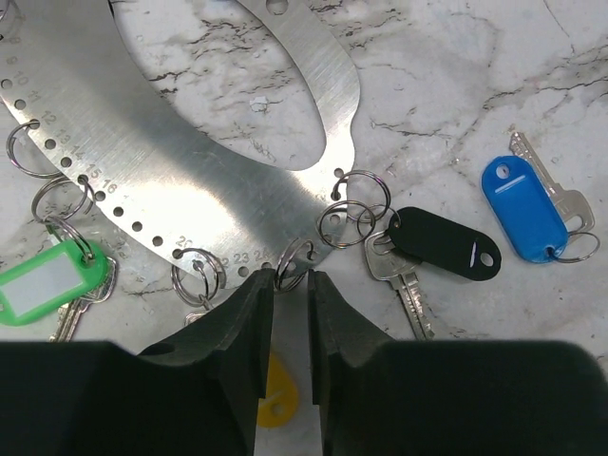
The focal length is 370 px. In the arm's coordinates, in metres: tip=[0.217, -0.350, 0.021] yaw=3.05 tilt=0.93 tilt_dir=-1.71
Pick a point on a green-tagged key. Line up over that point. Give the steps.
Green-tagged key: at (58, 275)
Spot straight below the gripper: (290, 278)
Offset right in the image ≈ -0.093 m
Offset up in the image ≈ 0.002 m
Image right, in the arm's axes = (cos(yaw), sin(yaw)) = (cos(3.05), sin(3.05)) = (-0.996, 0.091)
Image up, in the arm's axes = (-sin(yaw), cos(yaw)) = (-0.091, -0.996)
Move = offset right × image right + offset up × image up = -0.093 × (-0.996, 0.091) + 0.002 × (-0.091, -0.996) = (0.092, -0.010) m
Target = tip + move = (0.217, -0.350) + (0.092, -0.010) = (0.309, -0.360) m
Distance to move = √(0.092² + (-0.010)²) = 0.093 m
Lined up to begin with (within 0.02 m)? 0.093 ≥ 0.02, so no
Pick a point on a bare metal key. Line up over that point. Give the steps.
Bare metal key: at (571, 203)
Spot straight below the gripper: (290, 278)
Offset right in the image ≈ 0.122 m
Offset up in the image ≈ 0.031 m
Image right, in the arm's axes = (cos(yaw), sin(yaw)) = (cos(3.05), sin(3.05)) = (-0.996, 0.091)
Image up, in the arm's axes = (-sin(yaw), cos(yaw)) = (-0.091, -0.996)
Move = offset right × image right + offset up × image up = 0.122 × (-0.996, 0.091) + 0.031 × (-0.091, -0.996) = (-0.124, -0.020) m
Target = tip + move = (0.217, -0.350) + (-0.124, -0.020) = (0.093, -0.370) m
Distance to move = √((-0.124)² + (-0.020)²) = 0.126 m
Lined up to begin with (within 0.02 m)? 0.126 ≥ 0.02, so no
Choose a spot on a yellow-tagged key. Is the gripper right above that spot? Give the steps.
Yellow-tagged key: at (277, 408)
Spot straight below the gripper: (290, 278)
Offset right in the image ≈ -0.006 m
Offset up in the image ≈ -0.054 m
Image right, in the arm's axes = (cos(yaw), sin(yaw)) = (cos(3.05), sin(3.05)) = (-0.996, 0.091)
Image up, in the arm's axes = (-sin(yaw), cos(yaw)) = (-0.091, -0.996)
Move = offset right × image right + offset up × image up = -0.006 × (-0.996, 0.091) + (-0.054) × (-0.091, -0.996) = (0.011, 0.053) m
Target = tip + move = (0.217, -0.350) + (0.011, 0.053) = (0.228, -0.297) m
Distance to move = √(0.011² + 0.053²) = 0.054 m
Lined up (within 0.02 m)? 0.054 ≥ 0.02, so no
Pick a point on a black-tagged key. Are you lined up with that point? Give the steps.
Black-tagged key: at (427, 237)
Spot straight below the gripper: (290, 278)
Offset right in the image ≈ 0.057 m
Offset up in the image ≈ 0.016 m
Image right, in the arm's axes = (cos(yaw), sin(yaw)) = (cos(3.05), sin(3.05)) = (-0.996, 0.091)
Image up, in the arm's axes = (-sin(yaw), cos(yaw)) = (-0.091, -0.996)
Move = offset right × image right + offset up × image up = 0.057 × (-0.996, 0.091) + 0.016 × (-0.091, -0.996) = (-0.058, -0.011) m
Target = tip + move = (0.217, -0.350) + (-0.058, -0.011) = (0.159, -0.361) m
Distance to move = √((-0.058)² + (-0.011)²) = 0.059 m
Lined up (within 0.02 m)? 0.059 ≥ 0.02, so no
